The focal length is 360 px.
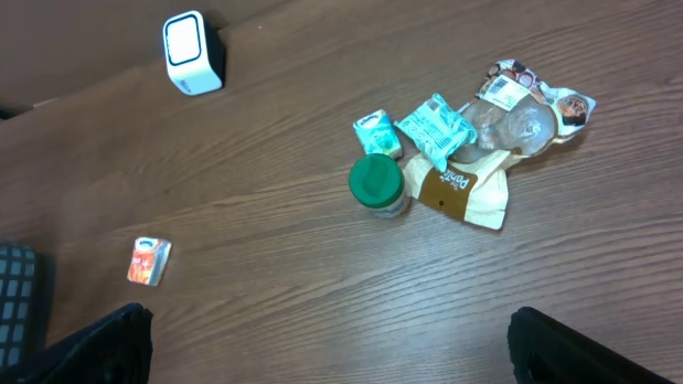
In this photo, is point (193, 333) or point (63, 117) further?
point (63, 117)

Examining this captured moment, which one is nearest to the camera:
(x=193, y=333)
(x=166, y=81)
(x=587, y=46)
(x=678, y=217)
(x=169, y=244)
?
(x=678, y=217)

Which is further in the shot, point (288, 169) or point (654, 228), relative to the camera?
point (288, 169)

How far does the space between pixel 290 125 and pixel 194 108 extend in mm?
221

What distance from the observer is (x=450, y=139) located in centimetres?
45.1

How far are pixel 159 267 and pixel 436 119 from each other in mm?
500

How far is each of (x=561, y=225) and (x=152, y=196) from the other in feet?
2.15

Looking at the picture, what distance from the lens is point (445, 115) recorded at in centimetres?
48.1

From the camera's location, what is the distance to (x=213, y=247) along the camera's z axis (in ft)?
1.91

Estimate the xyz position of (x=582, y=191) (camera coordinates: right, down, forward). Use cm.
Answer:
(29.1, -0.1, 43.2)

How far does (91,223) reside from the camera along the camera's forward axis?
69.1 centimetres

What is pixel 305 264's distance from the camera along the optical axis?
1.714ft

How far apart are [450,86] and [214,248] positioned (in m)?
0.45

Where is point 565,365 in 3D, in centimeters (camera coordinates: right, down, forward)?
(4.6, 3.6, 7.3)

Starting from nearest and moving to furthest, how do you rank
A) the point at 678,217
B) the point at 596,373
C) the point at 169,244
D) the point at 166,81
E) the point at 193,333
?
the point at 596,373, the point at 678,217, the point at 193,333, the point at 169,244, the point at 166,81

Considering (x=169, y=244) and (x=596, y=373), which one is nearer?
(x=596, y=373)

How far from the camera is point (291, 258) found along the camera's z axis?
53.1 centimetres

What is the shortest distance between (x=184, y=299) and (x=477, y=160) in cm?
48.9

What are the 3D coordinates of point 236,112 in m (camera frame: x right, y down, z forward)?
(-0.191, -0.146, 0.650)

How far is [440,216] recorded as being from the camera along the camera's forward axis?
0.48 meters

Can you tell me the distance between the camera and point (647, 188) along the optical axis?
1.350ft

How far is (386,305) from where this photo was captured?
46.8cm

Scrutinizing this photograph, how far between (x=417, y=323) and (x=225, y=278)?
29.9 centimetres
